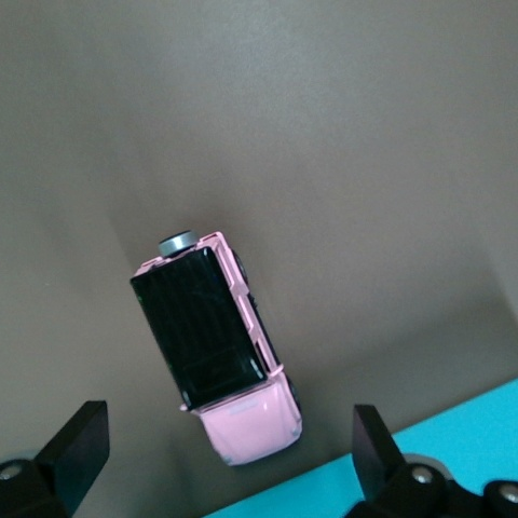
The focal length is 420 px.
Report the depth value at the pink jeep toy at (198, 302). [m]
Approximately 0.197 meters.
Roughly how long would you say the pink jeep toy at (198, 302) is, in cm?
I'd say 12.4 centimeters.
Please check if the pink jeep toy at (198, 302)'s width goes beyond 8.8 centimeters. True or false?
False.
